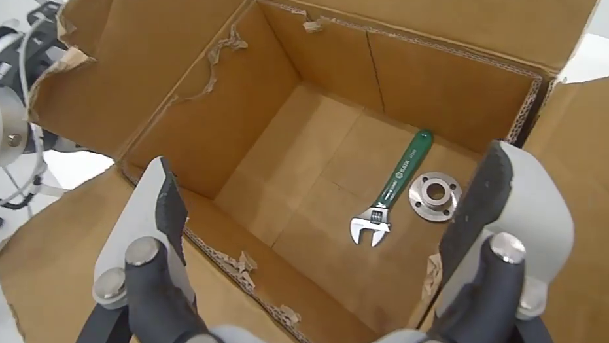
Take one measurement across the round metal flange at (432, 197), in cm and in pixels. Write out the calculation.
True size ≈ 5.4 cm
Opposite edges: (423, 218), (443, 173)
Apparent size = √((443 − 423)² + (218 − 173)²) = 49 px
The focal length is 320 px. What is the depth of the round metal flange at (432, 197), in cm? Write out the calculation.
Depth = focal length × true size ÷ apparent size = 320 × 5.4 ÷ 49 = 35.3 cm
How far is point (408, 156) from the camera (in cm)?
37.2
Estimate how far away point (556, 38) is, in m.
0.187
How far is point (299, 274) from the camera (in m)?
0.350
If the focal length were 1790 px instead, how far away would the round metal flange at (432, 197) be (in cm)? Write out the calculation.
Depth = focal length × true size ÷ apparent size = 1790 × 5.4 ÷ 49 = 197.3 cm
